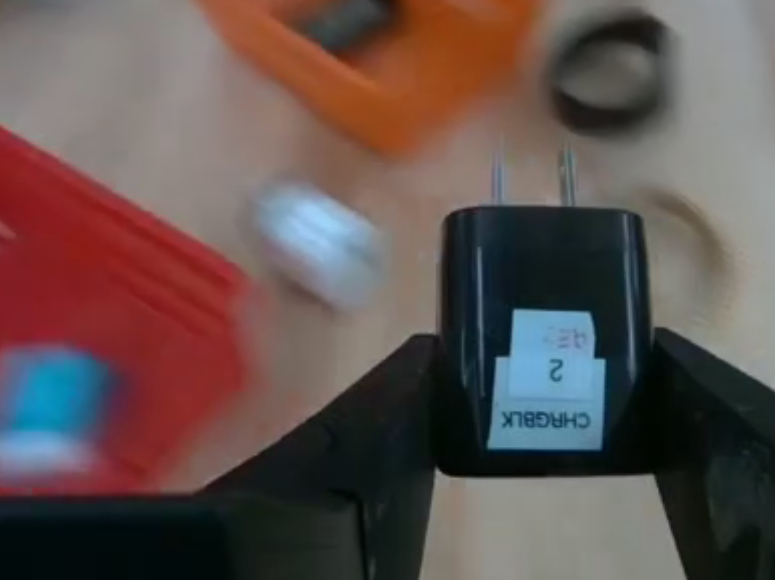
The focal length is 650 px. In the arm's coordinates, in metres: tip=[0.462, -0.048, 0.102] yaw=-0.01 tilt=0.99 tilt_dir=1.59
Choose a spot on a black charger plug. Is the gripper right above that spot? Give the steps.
Black charger plug: at (547, 330)
Spot straight below the gripper: (546, 358)
Gap right in the image ≈ -0.001 m
Gap up in the image ≈ -0.006 m (measured in the arm's xy plane; from this camera angle, the point appears above the landing spot)
Image right, in the arm's axes = (cos(yaw), sin(yaw)) = (cos(-0.01), sin(-0.01)) = (1.000, -0.010)
Image up, in the arm's axes = (-sin(yaw), cos(yaw)) = (0.010, 1.000)
Move = gap right × image right + gap up × image up = -0.001 × (1.000, -0.010) + (-0.006) × (0.010, 1.000) = (-0.001, -0.006) m
Target = tip + move = (0.462, -0.048) + (-0.001, -0.006) = (0.461, -0.054) m
Length of the move = √((-0.001)² + (-0.006)²) = 0.006 m
Lined up (within 0.02 m)? 0.006 < 0.02, so yes
